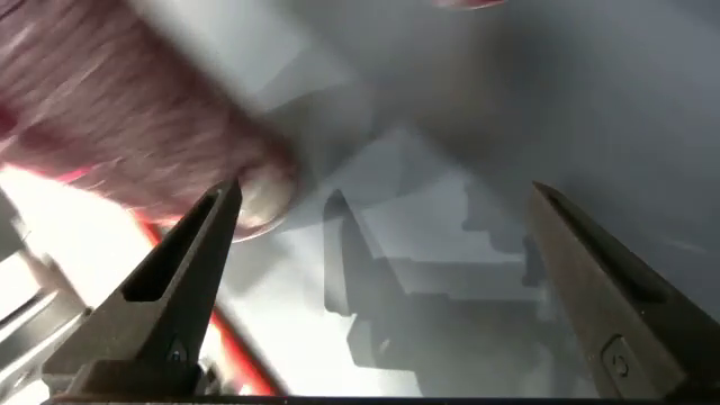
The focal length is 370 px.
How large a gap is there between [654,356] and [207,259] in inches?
3.90

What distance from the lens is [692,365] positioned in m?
0.064

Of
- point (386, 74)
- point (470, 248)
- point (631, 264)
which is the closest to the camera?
point (631, 264)

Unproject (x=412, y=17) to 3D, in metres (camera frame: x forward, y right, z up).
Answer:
(0.233, 0.034, 0.118)

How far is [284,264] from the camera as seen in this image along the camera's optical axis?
0.672 ft

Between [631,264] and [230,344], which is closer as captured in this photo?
[631,264]

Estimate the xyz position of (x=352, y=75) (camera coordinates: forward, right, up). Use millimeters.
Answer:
(228, -4, 78)

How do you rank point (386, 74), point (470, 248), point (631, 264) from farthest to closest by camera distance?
point (386, 74), point (470, 248), point (631, 264)

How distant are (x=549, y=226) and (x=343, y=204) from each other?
0.385 feet

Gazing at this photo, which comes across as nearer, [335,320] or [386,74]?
[335,320]

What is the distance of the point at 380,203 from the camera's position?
0.204m

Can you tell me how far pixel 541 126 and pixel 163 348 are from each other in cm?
20.5

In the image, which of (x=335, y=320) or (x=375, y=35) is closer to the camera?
(x=335, y=320)

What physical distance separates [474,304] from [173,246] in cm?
14.4

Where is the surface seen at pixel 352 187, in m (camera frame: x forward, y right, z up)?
(0.208, -0.003, 0.008)

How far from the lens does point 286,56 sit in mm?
238

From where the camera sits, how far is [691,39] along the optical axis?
20.3 centimetres

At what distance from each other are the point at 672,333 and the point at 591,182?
142mm

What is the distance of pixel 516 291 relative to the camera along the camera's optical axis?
7.16 inches

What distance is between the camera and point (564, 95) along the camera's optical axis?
20.7cm

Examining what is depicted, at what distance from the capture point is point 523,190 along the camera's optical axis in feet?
0.640

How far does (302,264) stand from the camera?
20.3 centimetres

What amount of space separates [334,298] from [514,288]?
0.299 feet
